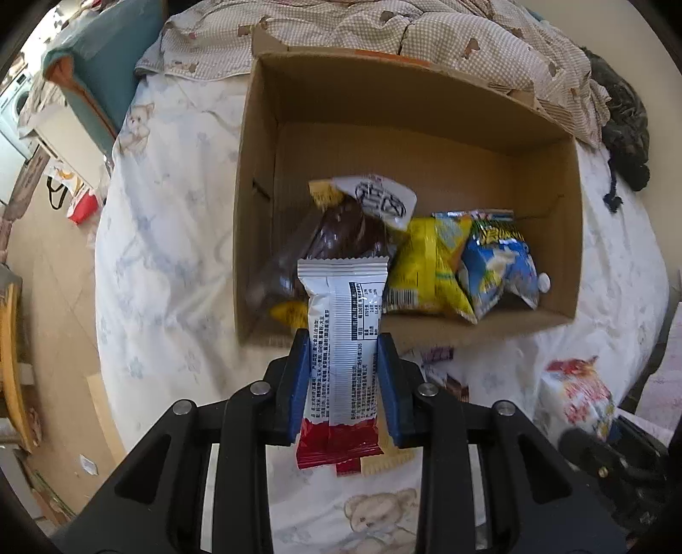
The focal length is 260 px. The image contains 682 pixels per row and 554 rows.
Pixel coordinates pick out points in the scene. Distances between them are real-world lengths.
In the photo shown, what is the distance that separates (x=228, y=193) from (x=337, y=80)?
6.59 inches

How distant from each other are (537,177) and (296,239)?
0.849 feet

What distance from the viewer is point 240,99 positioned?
1.002ft

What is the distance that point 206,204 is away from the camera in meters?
0.249

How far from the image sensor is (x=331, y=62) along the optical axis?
0.419 feet

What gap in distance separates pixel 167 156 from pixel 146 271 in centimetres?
15.9

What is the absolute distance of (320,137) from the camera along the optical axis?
0.729 ft

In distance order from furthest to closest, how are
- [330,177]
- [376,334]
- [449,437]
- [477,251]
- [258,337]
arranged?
[330,177] → [477,251] → [258,337] → [376,334] → [449,437]

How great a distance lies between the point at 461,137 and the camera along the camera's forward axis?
227mm

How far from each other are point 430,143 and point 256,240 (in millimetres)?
196

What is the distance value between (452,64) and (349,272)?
1.335ft

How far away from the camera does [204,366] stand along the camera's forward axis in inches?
7.83

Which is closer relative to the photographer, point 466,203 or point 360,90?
point 360,90

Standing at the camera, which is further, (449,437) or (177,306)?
(177,306)

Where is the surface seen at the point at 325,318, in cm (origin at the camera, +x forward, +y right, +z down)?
(11.2, -0.7, 1.9)

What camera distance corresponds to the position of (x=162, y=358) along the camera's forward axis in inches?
7.69

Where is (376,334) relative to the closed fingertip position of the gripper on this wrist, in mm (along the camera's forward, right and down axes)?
(-16, 15, -8)

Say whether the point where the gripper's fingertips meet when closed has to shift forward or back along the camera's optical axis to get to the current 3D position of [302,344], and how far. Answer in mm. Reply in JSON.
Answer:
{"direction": "back", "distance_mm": 30}

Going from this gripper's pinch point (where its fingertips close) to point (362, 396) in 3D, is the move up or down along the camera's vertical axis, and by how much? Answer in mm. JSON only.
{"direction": "down", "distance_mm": 20}

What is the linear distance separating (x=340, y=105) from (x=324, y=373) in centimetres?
20.2

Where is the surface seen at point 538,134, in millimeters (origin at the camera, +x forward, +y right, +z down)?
(175, 192, -135)

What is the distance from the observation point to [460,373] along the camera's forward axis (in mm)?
227

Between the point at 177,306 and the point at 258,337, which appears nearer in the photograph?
the point at 258,337

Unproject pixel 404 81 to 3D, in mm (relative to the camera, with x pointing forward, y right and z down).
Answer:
(146, 44, -136)

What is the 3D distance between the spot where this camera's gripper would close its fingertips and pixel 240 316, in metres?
0.057

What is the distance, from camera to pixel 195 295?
21.7cm

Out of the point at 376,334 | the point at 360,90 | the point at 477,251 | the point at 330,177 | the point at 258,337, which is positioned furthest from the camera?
the point at 330,177
